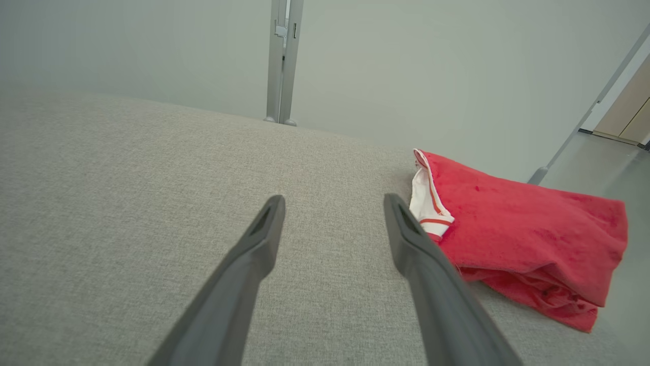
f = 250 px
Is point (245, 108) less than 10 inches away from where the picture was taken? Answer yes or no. no
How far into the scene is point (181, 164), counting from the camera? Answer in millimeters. approx. 287 millimeters
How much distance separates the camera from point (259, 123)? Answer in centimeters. approx. 41.0 centimeters
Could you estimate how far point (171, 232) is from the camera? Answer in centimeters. approx. 21.5 centimeters
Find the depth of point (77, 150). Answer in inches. approx. 11.0 inches
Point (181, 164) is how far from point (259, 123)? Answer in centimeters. approx. 15.6 centimeters
